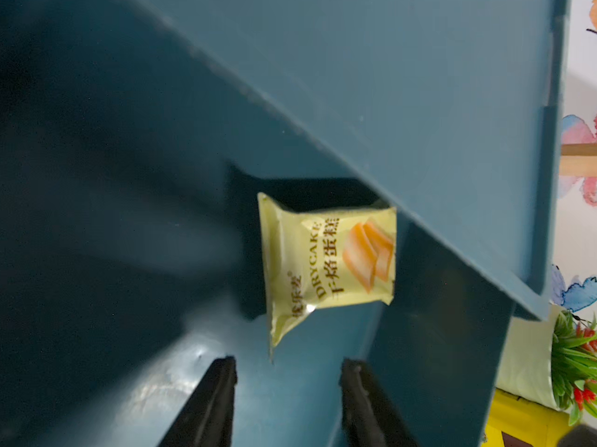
Are the gripper fingertips closer than 3 cm to the open drawer at 67,211? -> No
